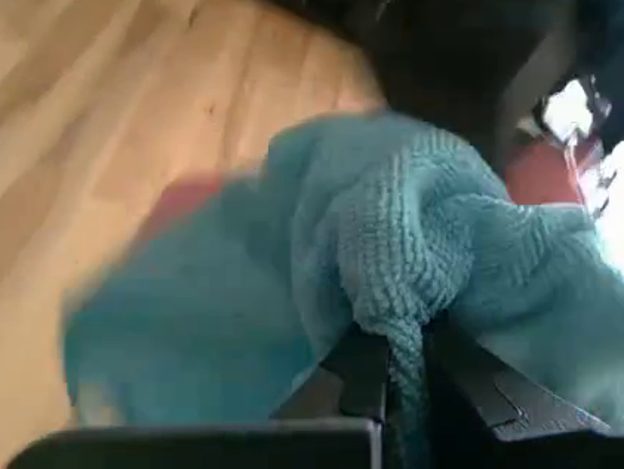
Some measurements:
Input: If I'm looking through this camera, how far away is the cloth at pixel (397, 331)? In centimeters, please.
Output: Depth: 8.6 centimeters.
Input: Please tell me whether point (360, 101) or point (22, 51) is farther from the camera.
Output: The more distant is point (360, 101).
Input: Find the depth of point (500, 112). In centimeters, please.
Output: Maybe 12.4 centimeters.
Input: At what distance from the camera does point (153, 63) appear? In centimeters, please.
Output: Depth: 46.6 centimeters.
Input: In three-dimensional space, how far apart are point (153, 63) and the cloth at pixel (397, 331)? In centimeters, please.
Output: Looks like 44.8 centimeters.
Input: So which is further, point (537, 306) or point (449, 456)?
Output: Point (537, 306) sits farther back.
